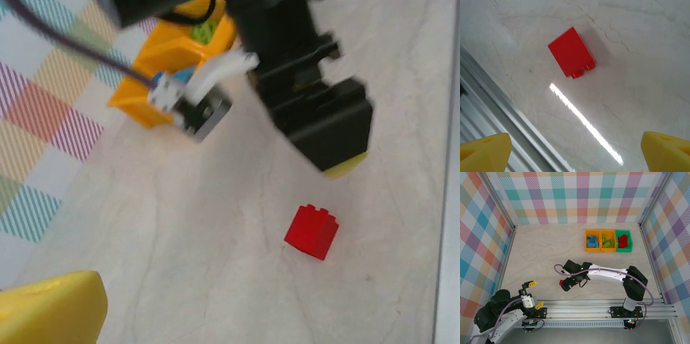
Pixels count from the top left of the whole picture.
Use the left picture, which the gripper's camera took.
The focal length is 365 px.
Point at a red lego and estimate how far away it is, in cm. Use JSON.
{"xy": [312, 230], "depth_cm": 33.8}
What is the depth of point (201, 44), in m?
0.611
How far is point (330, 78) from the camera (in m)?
0.481
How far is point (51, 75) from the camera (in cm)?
71.3
